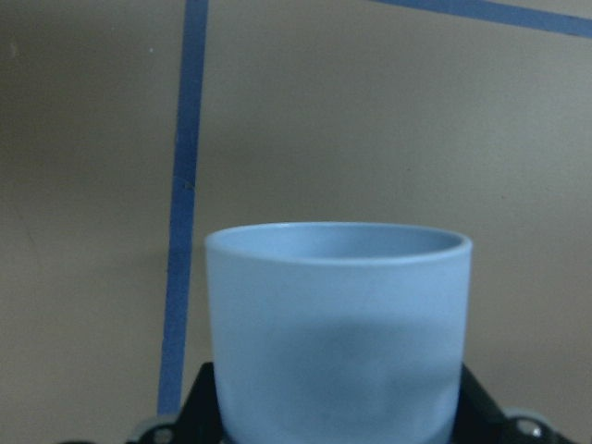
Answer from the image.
**Question:** Tell which is farther away: the spot at 109,234 or the spot at 543,144.
**Answer:** the spot at 543,144

**Question:** Answer this for the image: the spot at 469,400 closer to the camera than the spot at 162,299?
**Answer:** Yep

**Question:** Is the spot at 284,168 more distant from the camera than 40 cm?
**Answer:** Nope

**Question:** What's the camera depth reading for the spot at 52,71?
**Answer:** About 18.2 cm.

**Question:** If I'm looking through this camera, how far away is the spot at 190,97?
**Answer:** Somewhere near 19.2 cm.

**Question:** How far apart are the spot at 52,71 and the spot at 284,168 in real space, point to point?
**Answer:** Looks like 10.7 cm.

